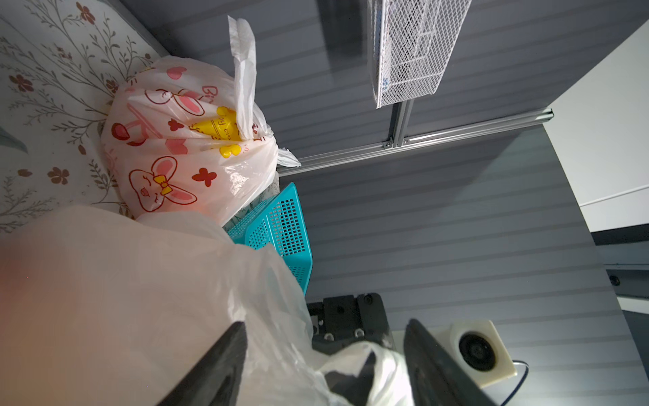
If I want the fingers aimed exactly at the plastic bag near 188,140, how do I shift them without going forward in centimeters? Reply in plain English. -> 16.6 centimetres to the left and 2.6 centimetres up, then it's aligned.
how far ahead of the gripper tips is the plastic bag near 188,140 along its axis
[centimeters] Reply in plain English. -> I'd say 21.8 centimetres.
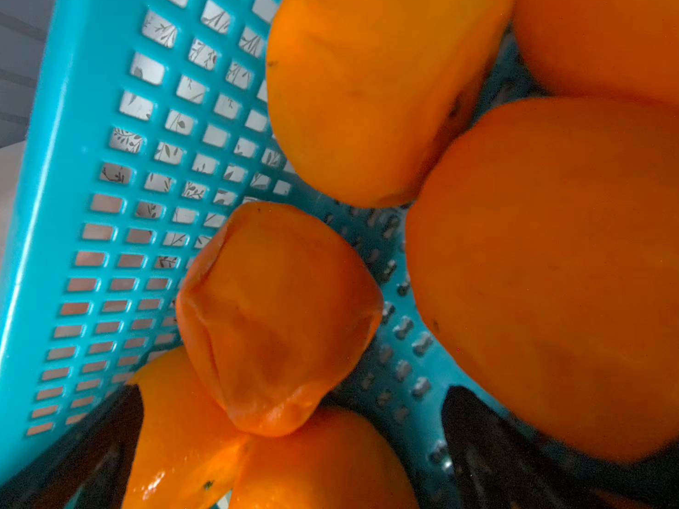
If I want the fingers aimed exactly at the teal basket near 153,149, how do I shift them without going forward in centimeters? Reply in plain English. -> 4.5 centimetres to the left and 6.5 centimetres up, then it's aligned.
how far ahead of the gripper tips is the teal basket near 153,149 along its axis
[centimeters] Reply in plain English. -> I'd say 3.4 centimetres.
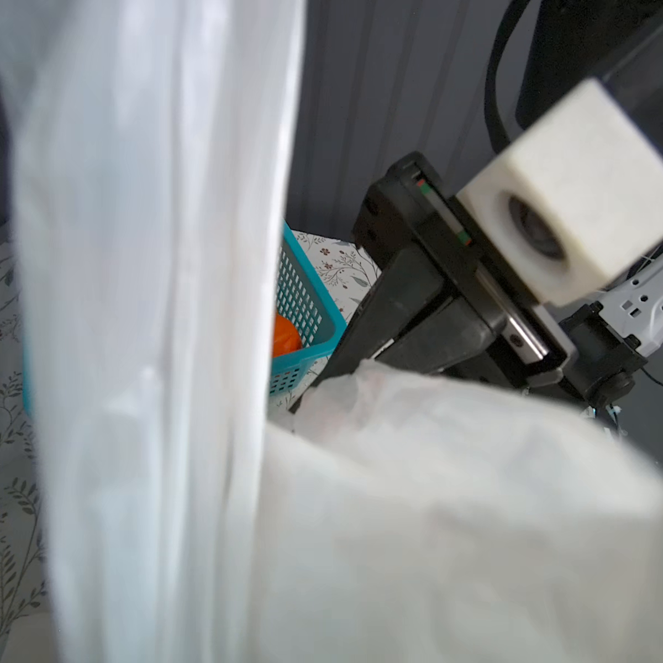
how far ahead of the gripper tips is the teal basket near 306,307 along its axis
[centimeters] Reply in plain English. -> I'd say 32.3 centimetres.
